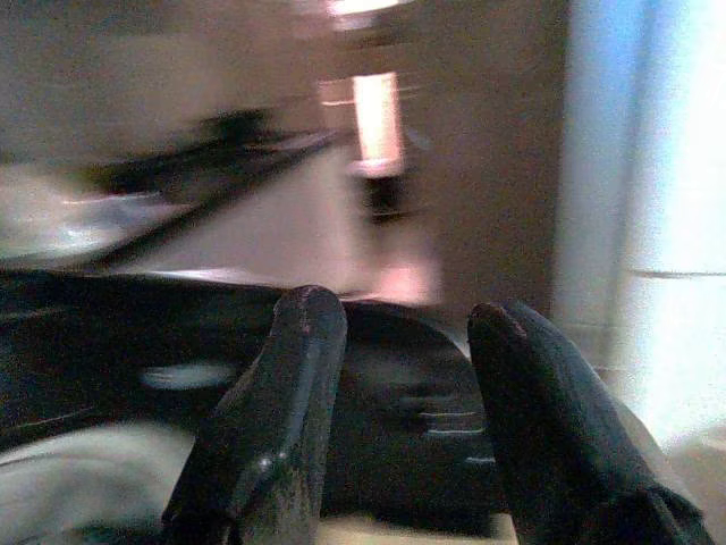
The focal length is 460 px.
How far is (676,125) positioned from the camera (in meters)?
0.273

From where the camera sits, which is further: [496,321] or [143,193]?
[143,193]

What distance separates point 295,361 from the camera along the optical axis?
0.071 metres

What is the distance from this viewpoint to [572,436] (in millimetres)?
61

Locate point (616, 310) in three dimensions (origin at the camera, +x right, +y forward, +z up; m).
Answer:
(0.185, 0.339, -0.027)

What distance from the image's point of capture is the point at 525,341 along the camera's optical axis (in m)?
0.077

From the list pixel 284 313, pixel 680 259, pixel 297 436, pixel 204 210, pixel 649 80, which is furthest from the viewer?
pixel 204 210

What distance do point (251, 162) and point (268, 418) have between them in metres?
0.906

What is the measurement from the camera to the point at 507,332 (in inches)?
3.23

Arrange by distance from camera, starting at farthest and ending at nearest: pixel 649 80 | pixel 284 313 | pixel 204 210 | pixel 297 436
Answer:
pixel 204 210
pixel 649 80
pixel 284 313
pixel 297 436

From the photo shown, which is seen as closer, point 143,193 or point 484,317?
point 484,317

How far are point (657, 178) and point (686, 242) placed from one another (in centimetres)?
5.7

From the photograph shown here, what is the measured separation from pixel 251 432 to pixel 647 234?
324mm

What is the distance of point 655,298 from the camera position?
0.334 m

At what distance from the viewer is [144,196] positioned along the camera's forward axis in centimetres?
86.1

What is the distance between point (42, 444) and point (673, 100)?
500 mm

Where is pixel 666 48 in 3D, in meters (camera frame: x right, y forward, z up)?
(0.167, 0.255, 0.126)

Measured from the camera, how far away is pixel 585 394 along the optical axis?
0.216ft

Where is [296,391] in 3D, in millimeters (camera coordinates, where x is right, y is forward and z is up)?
(-10, 66, -17)

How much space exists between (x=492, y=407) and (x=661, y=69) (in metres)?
0.264

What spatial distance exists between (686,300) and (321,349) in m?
0.357

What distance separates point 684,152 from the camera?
0.281 meters

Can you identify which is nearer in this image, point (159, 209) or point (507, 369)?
point (507, 369)
